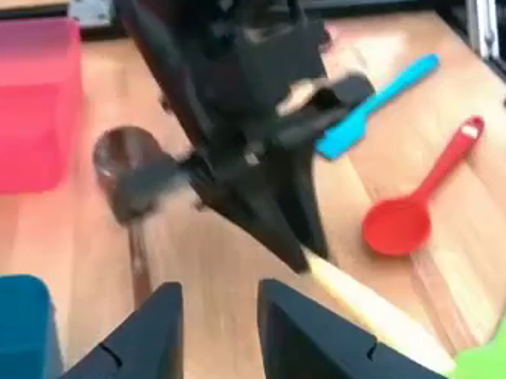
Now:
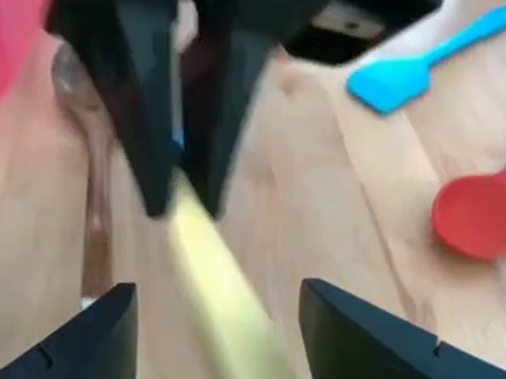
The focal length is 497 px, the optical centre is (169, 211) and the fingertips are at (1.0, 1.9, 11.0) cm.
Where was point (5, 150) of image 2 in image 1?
[70, 220]
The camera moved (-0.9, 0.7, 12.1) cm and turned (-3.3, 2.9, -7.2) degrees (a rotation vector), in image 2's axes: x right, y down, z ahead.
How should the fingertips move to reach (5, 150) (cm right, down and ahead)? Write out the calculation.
In image 1: (70, 220)
Lens distortion: small
Without the rotation = (70, 220) rotated by (3.3, -2.9, 7.2) degrees = (45, 177)
Disparity in x = 45 - 5 = 40 px
Pixels from centre = 45 - 169 = -124 px
Depth = (focal length · move right - pixels from centre · move ahead) / disparity = (497 · (-0.9) - (-124) · 12.1) / 40 = (-447.3 - (-1500.4)) / 40 = 1053.1 / 40 = 26.3 cm
Right of the camera = (x - centre x) · depth / focal length = (5 - 169) · 26.3 / 497 = -8.7 cm
Down from the camera = (y - centre y) · depth / focal length = (150 - 211) · 26.3 / 497 = -3.2 cm
Offset = (right, down, depth) - fingertips = (-8.7, -3.2, 26.3) - (1.0, 1.9, 11.0) = (-9.7, -5.1, 15.3) cm
Between the fingers? no
